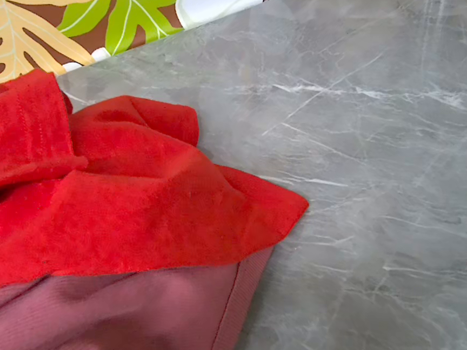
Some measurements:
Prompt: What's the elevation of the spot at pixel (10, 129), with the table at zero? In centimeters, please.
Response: It's 13.5 centimeters up.

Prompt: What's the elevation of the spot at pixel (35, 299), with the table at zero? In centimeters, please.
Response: It's 11.3 centimeters up.

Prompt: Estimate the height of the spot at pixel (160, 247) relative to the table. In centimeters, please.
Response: Its height is 9.4 centimeters.

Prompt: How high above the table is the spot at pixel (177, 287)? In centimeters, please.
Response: It's 6.9 centimeters up.

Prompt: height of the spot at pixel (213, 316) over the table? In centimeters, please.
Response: Its height is 4.3 centimeters.

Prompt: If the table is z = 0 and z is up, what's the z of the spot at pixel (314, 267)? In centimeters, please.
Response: Its height is 0.0 centimeters.

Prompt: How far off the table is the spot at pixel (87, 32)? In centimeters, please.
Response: Its height is 2.0 centimeters.

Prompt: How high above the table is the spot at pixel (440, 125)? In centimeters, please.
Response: It's 0.0 centimeters up.

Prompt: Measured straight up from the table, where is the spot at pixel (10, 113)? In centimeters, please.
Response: It's 13.9 centimeters up.

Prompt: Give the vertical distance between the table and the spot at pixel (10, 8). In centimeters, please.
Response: It's 7.5 centimeters up.

